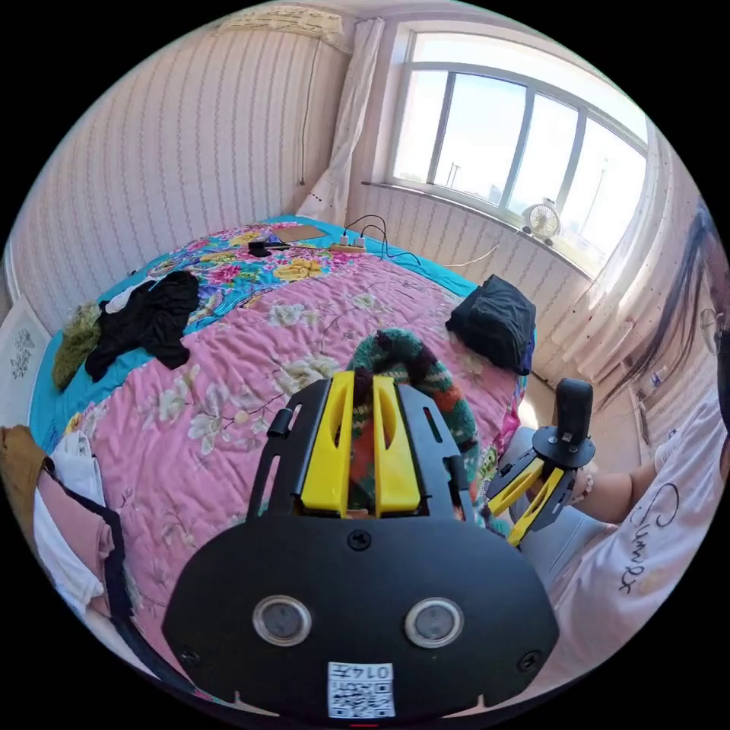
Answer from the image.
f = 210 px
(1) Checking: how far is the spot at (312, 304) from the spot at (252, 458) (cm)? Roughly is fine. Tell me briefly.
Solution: Best guess: 50 centimetres.
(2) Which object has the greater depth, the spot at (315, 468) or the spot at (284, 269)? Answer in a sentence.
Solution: It would be the spot at (284, 269).
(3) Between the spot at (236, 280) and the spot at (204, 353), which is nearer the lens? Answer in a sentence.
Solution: Pretty sure it's the spot at (204, 353).
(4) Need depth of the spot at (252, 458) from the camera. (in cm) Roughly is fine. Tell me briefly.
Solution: 37 centimetres.
